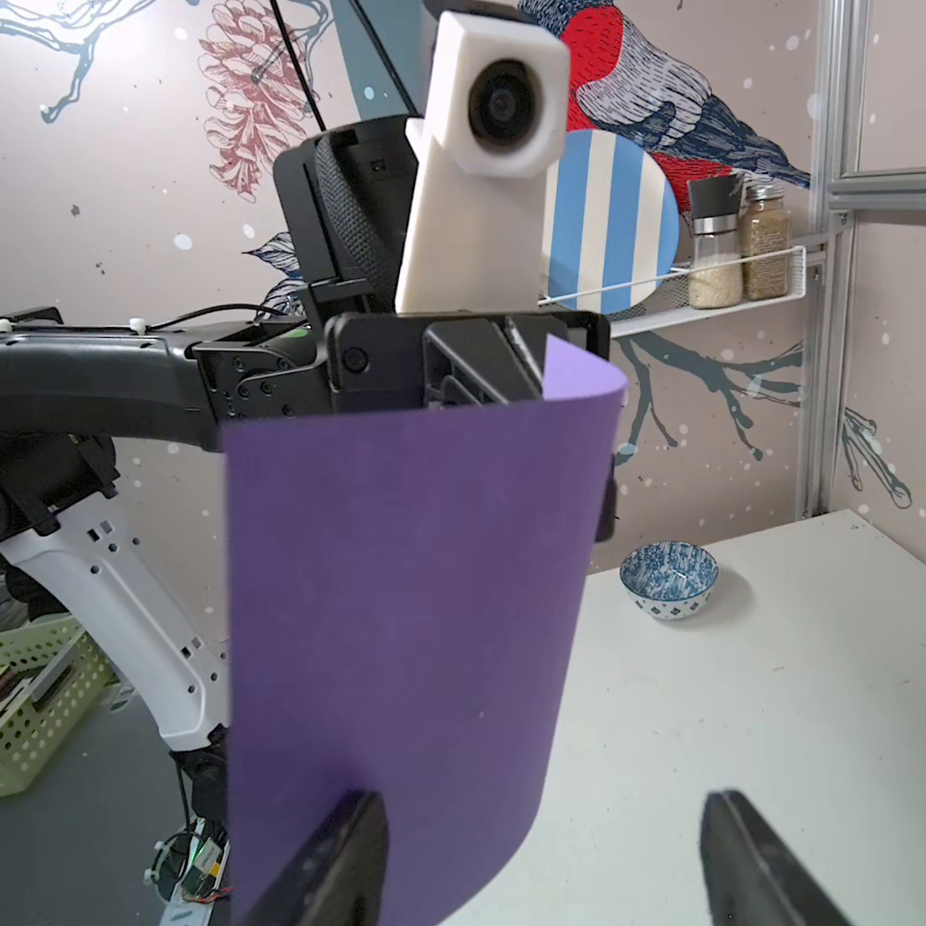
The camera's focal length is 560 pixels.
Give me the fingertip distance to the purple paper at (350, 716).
3.7 cm
